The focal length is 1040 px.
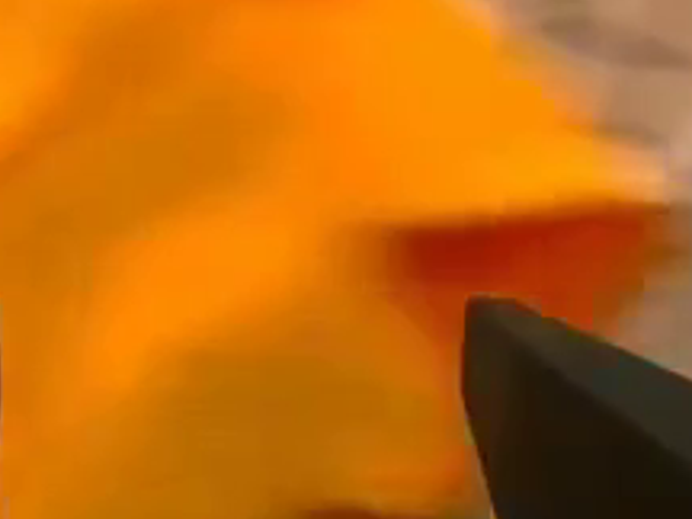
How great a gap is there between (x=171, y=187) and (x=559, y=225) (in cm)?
6.4

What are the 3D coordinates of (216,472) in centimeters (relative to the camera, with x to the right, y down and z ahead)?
(-2.1, 3.4, 16.8)

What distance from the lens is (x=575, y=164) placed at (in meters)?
0.174

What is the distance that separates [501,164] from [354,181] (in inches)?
0.95

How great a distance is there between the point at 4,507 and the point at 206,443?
0.033 meters

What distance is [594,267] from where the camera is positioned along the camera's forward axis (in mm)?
186

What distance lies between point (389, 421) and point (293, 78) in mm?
59

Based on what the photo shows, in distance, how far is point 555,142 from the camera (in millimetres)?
175

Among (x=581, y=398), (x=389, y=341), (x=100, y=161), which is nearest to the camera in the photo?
(x=581, y=398)

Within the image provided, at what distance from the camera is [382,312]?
171mm

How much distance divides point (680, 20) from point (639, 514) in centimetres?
22.6

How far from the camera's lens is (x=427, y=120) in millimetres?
167

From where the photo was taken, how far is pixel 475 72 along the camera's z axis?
17.4cm

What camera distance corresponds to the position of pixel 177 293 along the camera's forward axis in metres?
0.159

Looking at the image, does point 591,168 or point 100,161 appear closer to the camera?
point 100,161

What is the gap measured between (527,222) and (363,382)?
3.7 cm

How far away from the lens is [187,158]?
0.156 m

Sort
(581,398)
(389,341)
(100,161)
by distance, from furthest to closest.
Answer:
1. (389,341)
2. (100,161)
3. (581,398)

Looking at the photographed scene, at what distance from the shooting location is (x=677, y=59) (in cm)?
28.1

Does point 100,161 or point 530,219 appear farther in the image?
point 530,219

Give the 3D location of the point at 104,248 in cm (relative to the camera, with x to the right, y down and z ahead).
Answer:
(-3.8, -0.2, 15.9)

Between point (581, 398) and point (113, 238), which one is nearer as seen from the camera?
point (581, 398)

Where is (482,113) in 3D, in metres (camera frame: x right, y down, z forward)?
(0.021, -0.024, 0.172)
